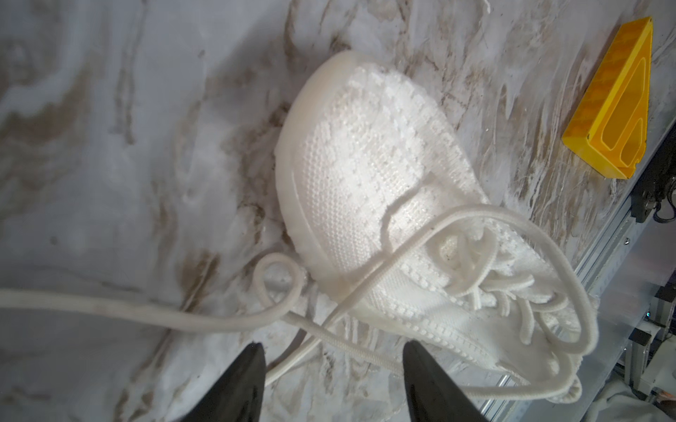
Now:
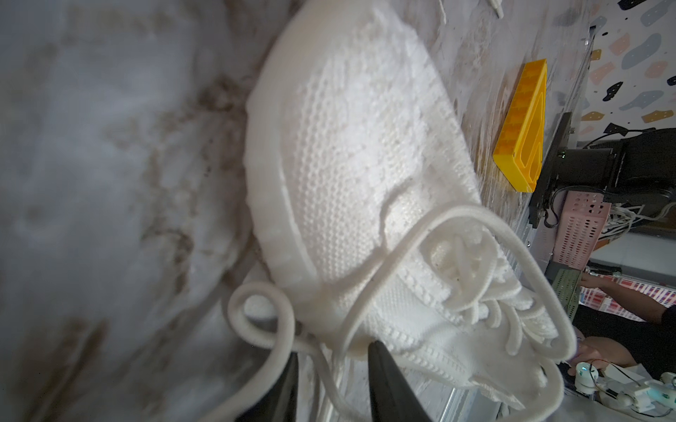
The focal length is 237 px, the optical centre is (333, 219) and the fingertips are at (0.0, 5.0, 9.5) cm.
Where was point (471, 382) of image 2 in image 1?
[498, 366]
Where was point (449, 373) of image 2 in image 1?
[466, 353]
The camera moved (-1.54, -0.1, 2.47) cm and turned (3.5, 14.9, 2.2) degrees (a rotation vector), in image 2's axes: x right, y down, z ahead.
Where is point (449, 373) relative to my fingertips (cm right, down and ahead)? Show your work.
In image 1: (466, 353)
Lens distortion: small
Corrected for the turn = (466, 353) rotated by (-3.5, -14.9, -2.2) degrees = (402, 354)
Shift in x = 402 - 449 = -47 px
Pixels from centre = 402 - 333 = 69 px
Depth = (focal length · move right - pixels from centre · move ahead) / shift = (237 · (-1.54) - 69 · 2.47) / (-47) = (-364.98 - 170.43) / (-47) = -535.41 / (-47) = 11.4 cm
Right of the camera ≈ 5.6 cm
Down from the camera ≈ 7.0 cm
From the fingertips = (right, down, depth) - fingertips = (5.6, 7.0, 11.4) - (0.0, 5.0, 9.5) = (5.6, 2.0, 1.9) cm
Between the fingers? no
